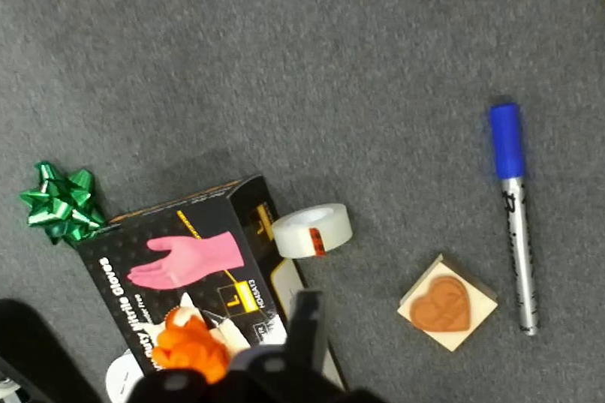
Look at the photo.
Exceeds 0.7 inches in width: the heart? Yes or no? yes
Please compare the marker and the heart and say which is nearer to the camera. the marker
What distance separates the marker seen at x=503, y=114 from the heart seen at x=443, y=307, in inches? 5.5 inches
